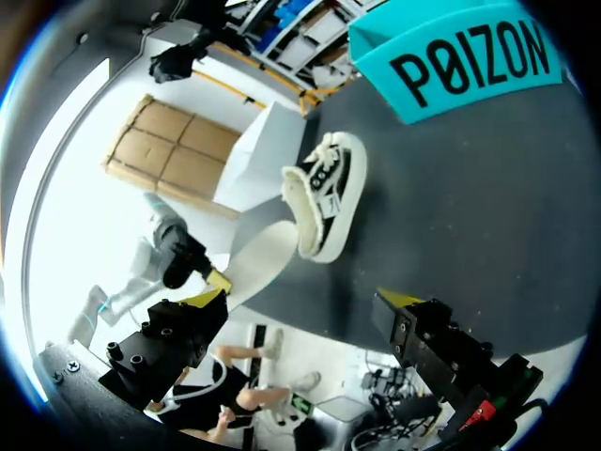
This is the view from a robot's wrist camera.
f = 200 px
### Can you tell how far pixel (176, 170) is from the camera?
Around 131.8 cm

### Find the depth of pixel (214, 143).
Around 154.8 cm

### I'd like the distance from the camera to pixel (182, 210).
Around 142.8 cm

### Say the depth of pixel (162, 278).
Around 29.1 cm

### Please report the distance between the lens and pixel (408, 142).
Around 28.6 cm

